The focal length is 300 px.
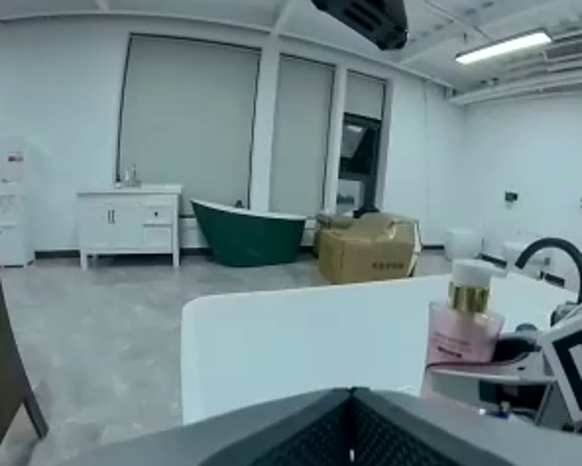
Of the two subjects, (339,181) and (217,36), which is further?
(339,181)

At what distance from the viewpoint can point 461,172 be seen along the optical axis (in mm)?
4343

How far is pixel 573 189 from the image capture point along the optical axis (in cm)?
256.6

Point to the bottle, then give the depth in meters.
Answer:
(463,315), 0.219 meters

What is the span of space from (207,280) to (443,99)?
426.5cm

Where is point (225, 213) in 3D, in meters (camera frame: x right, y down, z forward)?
(-0.645, -0.193, 2.917)

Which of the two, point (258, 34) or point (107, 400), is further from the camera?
point (258, 34)

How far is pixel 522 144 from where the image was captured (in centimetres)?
322.6

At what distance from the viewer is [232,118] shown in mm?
3509

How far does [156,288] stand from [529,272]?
13.041 ft

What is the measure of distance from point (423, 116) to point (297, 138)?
198.3 cm

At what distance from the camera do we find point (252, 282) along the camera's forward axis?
9.041 feet

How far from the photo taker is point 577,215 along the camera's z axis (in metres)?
2.53

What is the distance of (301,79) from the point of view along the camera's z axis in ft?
11.94

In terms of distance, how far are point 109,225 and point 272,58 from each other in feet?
8.63

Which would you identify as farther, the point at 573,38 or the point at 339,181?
the point at 339,181

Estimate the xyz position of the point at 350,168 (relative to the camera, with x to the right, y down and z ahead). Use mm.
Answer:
(837, -935, 4112)

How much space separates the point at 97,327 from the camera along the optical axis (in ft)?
5.70
